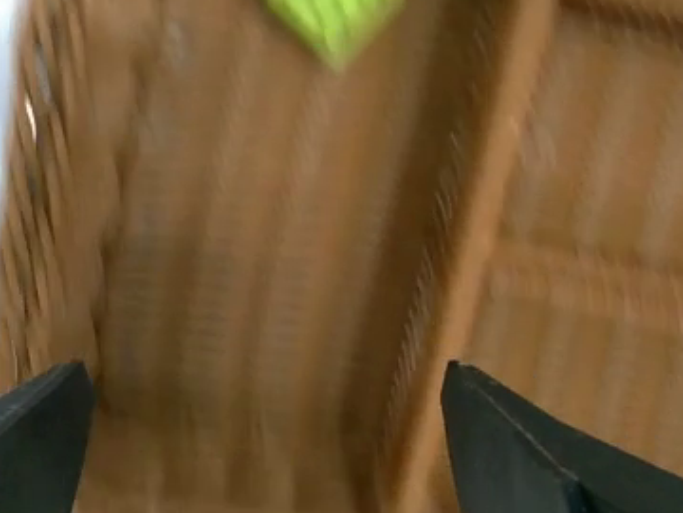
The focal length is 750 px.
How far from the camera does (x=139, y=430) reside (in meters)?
0.256

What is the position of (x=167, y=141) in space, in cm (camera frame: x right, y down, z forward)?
(-5.9, -3.9, 25.2)

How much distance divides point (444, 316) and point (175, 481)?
0.099 metres

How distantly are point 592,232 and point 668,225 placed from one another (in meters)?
0.028

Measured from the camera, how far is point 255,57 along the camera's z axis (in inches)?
9.90

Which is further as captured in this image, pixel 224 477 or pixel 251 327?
pixel 251 327

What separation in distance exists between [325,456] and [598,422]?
0.105 metres

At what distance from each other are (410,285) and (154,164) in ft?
0.326

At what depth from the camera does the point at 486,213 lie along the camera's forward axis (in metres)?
0.212

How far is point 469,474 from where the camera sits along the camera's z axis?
13.1 centimetres

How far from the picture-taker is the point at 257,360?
0.267 meters

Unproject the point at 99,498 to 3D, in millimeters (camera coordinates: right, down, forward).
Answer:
(-72, 71, 213)

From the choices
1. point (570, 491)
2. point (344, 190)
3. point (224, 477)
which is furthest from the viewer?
point (344, 190)

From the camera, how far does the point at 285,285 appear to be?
0.265 metres

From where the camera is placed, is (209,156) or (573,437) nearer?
(573,437)

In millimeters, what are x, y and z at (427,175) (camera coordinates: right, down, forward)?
(30, -28, 263)

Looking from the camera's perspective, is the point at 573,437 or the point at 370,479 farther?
the point at 370,479

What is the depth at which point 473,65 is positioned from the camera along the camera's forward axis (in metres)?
0.250

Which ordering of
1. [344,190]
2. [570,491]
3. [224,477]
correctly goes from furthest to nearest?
1. [344,190]
2. [224,477]
3. [570,491]

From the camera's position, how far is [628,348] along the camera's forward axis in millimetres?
283

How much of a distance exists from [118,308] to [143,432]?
4.4 cm

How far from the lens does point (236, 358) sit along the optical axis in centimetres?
26.6

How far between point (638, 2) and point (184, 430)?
0.205 meters
